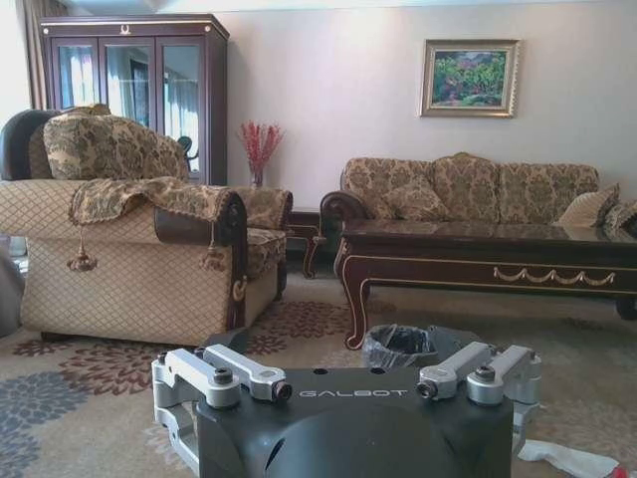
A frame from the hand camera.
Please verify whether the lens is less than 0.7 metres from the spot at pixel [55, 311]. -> No.
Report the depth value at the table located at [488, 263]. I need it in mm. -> 1588 millimetres.
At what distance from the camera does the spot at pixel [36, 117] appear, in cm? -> 154.7 centimetres.
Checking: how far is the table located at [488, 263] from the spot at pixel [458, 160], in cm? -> 200.1 centimetres.
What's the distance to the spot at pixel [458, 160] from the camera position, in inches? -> 132.1 inches.
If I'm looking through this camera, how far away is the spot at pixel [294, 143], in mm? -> 3725 millimetres.
